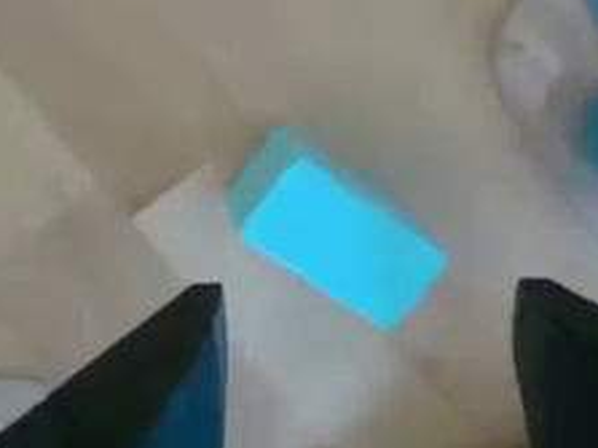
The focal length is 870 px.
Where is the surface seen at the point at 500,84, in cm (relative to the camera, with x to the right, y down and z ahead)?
(6.3, -4.4, 27.1)

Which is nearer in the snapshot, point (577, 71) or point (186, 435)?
point (186, 435)

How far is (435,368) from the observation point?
312 mm

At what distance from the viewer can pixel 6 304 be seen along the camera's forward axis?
27.4 centimetres

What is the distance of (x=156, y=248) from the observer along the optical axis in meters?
0.275

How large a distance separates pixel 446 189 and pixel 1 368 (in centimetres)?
15.6

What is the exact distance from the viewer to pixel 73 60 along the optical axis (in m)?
0.246

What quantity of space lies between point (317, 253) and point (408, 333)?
0.067 meters

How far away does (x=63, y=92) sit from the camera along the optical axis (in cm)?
24.9

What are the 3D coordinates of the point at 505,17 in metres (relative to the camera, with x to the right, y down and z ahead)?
(0.063, -0.063, 0.263)

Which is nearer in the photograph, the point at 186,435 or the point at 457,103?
the point at 186,435

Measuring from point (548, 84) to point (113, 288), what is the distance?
0.501 feet

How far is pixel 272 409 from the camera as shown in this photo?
30.7cm

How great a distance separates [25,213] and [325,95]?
9.8 centimetres

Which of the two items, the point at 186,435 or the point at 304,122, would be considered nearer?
the point at 186,435

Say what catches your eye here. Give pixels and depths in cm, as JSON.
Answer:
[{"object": "pale mint green block", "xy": [339, 242], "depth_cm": 25.4}]

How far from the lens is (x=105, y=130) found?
0.840ft

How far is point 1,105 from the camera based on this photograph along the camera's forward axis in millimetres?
248
